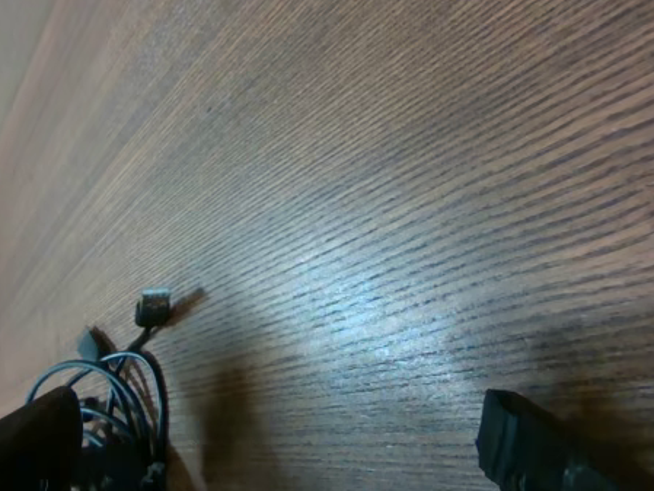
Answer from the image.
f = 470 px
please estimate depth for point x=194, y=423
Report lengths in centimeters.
19.7
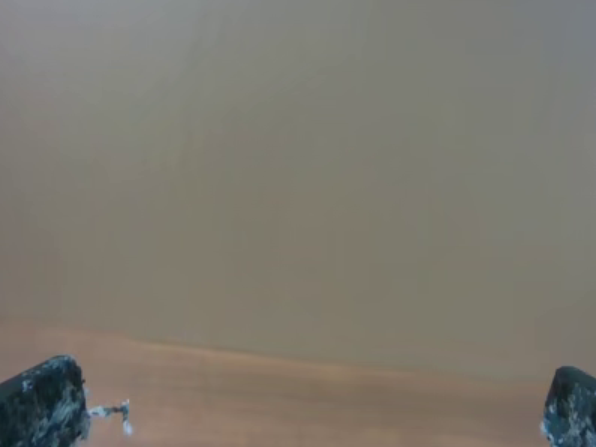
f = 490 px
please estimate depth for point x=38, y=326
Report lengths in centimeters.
64.9
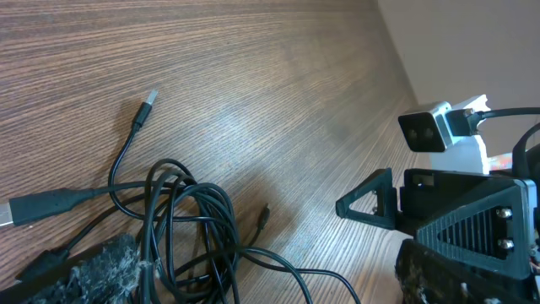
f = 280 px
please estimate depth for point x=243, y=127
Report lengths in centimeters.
28.3
